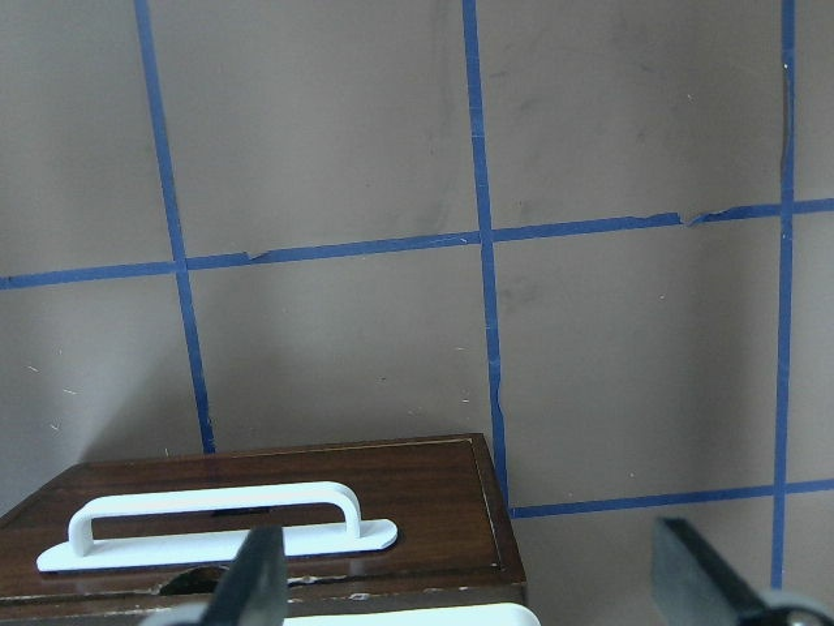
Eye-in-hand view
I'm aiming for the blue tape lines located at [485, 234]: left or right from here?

Right

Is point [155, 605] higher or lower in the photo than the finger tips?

Lower

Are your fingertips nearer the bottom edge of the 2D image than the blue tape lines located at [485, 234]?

Yes

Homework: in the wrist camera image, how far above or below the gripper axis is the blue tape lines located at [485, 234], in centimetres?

Up: 9.1 centimeters

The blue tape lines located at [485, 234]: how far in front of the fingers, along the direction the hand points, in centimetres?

33.0 centimeters

